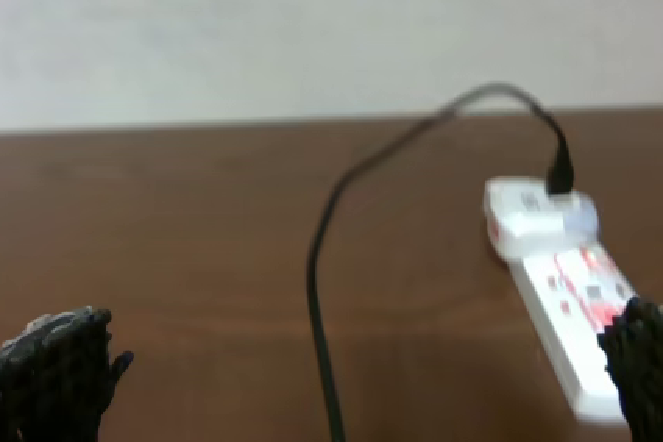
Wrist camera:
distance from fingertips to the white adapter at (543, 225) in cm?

27.1 centimeters.

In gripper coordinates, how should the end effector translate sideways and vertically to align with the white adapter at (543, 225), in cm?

Right: 12.7 centimeters and down: 10.1 centimeters.

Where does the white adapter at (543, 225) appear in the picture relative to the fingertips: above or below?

Above.

